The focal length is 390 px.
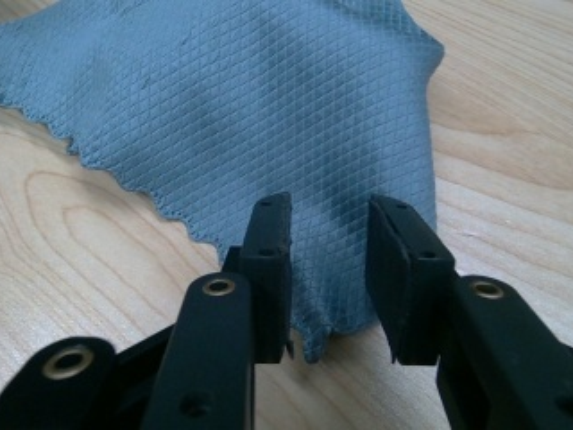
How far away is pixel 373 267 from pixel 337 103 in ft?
0.14

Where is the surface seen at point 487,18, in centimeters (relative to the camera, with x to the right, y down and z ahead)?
(9.3, -9.1, 17.5)

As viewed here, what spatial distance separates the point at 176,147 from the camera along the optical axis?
110mm

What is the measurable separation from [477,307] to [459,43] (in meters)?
0.15

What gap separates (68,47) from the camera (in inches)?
5.76

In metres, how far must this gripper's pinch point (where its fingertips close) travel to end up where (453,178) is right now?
0.06

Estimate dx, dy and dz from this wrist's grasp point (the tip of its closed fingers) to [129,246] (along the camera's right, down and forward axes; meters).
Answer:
(-0.062, 0.003, 0.013)

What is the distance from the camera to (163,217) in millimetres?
121

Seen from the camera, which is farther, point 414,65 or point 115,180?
point 115,180

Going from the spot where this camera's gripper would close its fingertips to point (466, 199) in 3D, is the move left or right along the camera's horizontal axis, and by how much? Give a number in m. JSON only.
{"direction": "right", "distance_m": 0.049}

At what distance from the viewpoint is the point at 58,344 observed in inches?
2.33

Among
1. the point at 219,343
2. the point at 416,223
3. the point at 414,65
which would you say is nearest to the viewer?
the point at 219,343

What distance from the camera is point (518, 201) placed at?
12.9 cm

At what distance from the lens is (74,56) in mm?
141

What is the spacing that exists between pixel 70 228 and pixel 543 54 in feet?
0.65

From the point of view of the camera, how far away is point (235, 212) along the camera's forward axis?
0.11 meters

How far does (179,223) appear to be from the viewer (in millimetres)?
118

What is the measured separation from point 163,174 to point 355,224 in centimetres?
5.6

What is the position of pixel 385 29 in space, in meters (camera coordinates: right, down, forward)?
(0.027, -0.051, 0.106)

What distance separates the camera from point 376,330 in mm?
101

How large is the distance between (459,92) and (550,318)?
0.298ft

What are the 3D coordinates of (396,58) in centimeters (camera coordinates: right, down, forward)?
(2.9, -4.1, 10.1)

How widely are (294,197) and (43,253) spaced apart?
82mm

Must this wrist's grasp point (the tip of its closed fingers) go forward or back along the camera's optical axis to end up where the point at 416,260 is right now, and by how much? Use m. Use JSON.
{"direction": "back", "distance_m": 0.043}

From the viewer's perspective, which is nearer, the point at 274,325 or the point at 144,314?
the point at 274,325

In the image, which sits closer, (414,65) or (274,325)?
(274,325)

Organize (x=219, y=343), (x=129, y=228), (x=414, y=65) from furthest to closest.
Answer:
(x=129, y=228) > (x=414, y=65) > (x=219, y=343)
